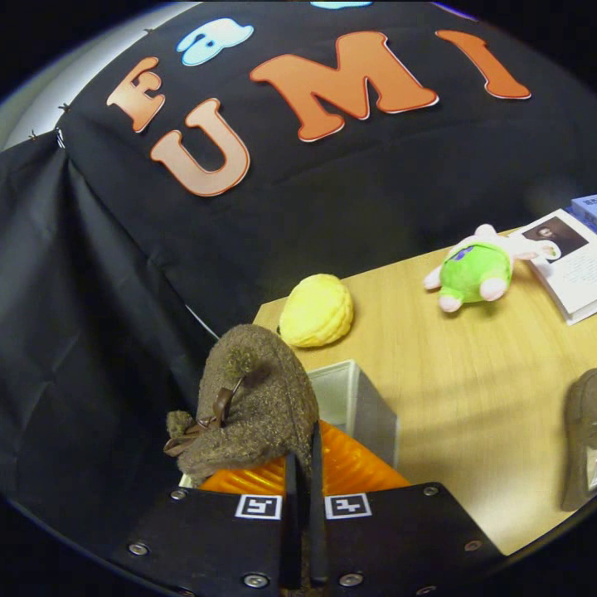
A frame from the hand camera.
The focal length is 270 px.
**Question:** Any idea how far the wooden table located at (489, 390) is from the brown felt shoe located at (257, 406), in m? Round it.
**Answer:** 0.33

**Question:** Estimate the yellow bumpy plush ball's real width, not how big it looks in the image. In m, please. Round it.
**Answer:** 0.14

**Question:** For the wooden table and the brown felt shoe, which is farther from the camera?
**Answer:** wooden table

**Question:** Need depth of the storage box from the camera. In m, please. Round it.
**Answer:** 0.23

